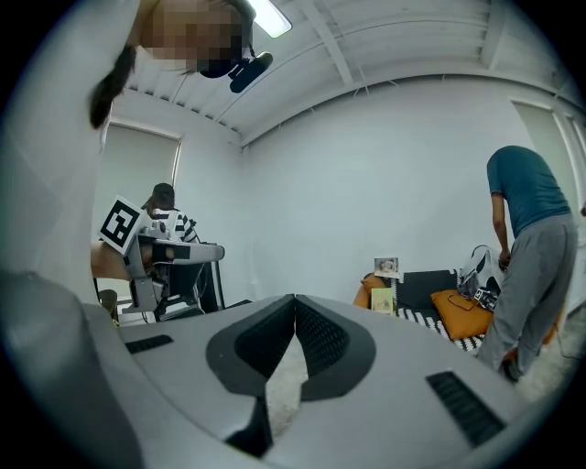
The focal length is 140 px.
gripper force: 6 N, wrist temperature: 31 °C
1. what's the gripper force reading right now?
6 N
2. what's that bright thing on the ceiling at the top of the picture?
it's a ceiling light that's switched on.
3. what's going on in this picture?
a wide fisheye view from a gripper shows a white-walled room with a few people in it, including one bending over a seat with cushions on the right.
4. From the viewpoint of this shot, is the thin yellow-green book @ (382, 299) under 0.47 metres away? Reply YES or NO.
NO
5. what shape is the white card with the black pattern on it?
square
